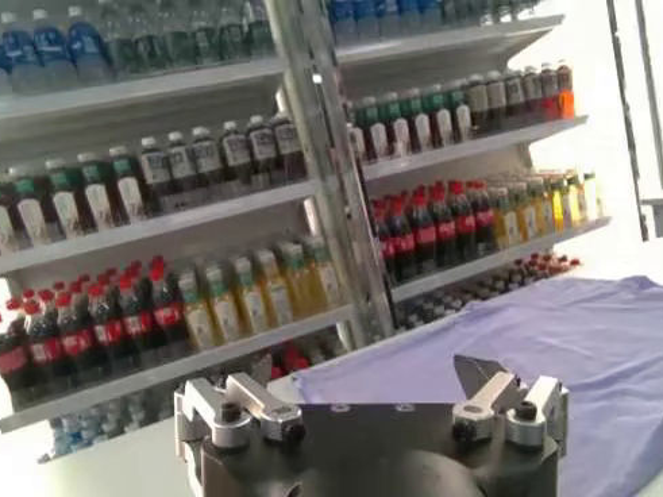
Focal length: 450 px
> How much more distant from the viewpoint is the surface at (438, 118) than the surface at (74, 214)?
0.28 metres.
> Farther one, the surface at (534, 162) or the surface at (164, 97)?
The surface at (534, 162).
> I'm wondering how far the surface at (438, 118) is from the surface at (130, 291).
1.01 metres.
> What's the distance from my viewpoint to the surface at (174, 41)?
1.17 metres.
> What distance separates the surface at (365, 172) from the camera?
1.28 metres.
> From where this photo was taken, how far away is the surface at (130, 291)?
1.12 metres.
